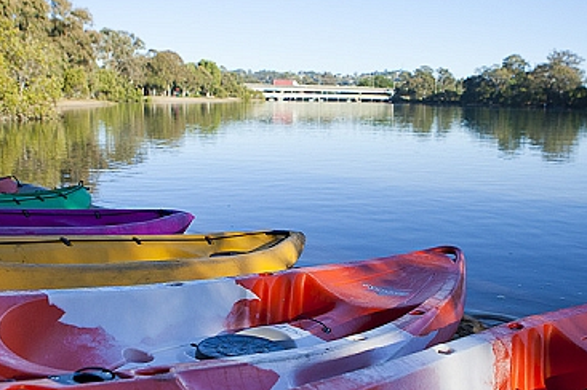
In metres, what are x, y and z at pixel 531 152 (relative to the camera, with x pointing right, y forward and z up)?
(9.47, 22.95, 1.68)

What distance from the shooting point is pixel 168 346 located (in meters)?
4.25

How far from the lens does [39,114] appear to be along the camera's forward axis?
38271 millimetres

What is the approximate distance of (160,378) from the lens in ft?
8.78

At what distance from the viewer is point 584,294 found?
23.8ft

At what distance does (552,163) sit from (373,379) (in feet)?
62.1

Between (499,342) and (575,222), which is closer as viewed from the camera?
(499,342)

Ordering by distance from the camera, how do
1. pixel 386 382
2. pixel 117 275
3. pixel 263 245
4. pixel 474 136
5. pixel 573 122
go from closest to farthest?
pixel 386 382 → pixel 117 275 → pixel 263 245 → pixel 474 136 → pixel 573 122

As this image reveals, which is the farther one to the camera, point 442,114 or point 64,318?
point 442,114

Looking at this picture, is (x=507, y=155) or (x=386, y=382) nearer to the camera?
(x=386, y=382)

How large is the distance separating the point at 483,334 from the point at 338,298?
1681 mm

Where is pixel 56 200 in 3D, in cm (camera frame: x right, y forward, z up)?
(-329, 845, -9)

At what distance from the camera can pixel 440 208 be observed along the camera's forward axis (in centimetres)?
1228

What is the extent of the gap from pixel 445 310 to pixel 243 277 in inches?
64.0

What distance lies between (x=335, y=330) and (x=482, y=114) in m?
65.4

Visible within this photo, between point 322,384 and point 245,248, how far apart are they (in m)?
4.21

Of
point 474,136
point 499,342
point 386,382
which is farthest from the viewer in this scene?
point 474,136

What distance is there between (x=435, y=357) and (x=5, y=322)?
259 centimetres

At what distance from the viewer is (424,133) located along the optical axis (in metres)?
34.0

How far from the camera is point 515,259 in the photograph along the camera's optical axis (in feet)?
28.4

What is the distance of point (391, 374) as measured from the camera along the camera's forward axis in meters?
2.73

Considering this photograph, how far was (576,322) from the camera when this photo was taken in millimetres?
3852

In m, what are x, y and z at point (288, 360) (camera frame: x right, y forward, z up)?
(-0.02, 3.16, -0.90)
